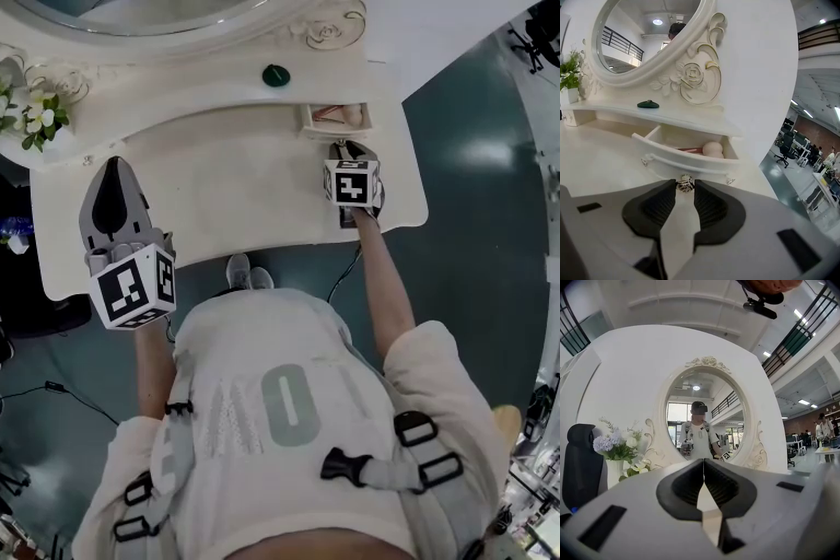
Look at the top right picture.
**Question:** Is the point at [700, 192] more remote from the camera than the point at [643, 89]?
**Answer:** no

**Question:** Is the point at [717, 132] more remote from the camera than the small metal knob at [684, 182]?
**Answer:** yes

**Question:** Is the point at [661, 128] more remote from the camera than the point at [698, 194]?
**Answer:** yes

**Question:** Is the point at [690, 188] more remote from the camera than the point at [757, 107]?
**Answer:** no

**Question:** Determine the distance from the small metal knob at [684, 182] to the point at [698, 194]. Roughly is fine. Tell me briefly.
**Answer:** Approximately 2cm.

